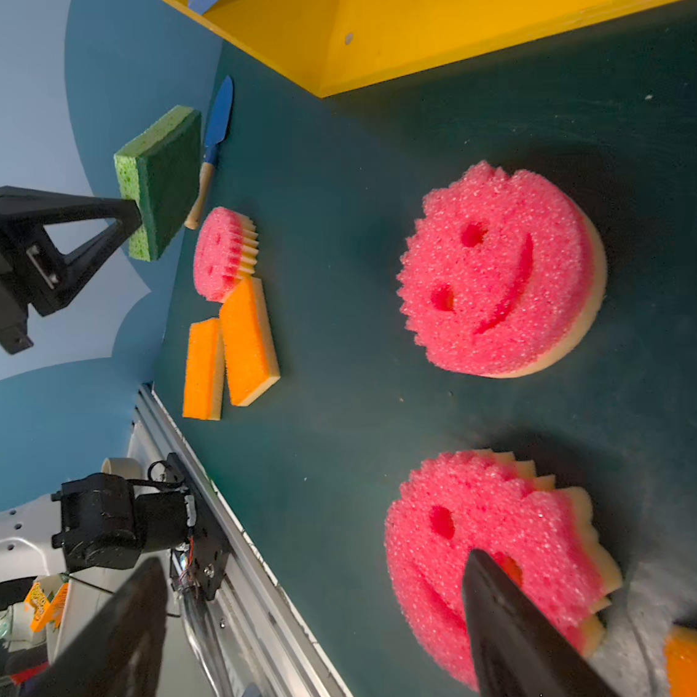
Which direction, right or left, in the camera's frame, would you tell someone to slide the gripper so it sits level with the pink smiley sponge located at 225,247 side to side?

Left

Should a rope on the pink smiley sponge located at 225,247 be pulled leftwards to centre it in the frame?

No

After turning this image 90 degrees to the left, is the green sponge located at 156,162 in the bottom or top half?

Bottom

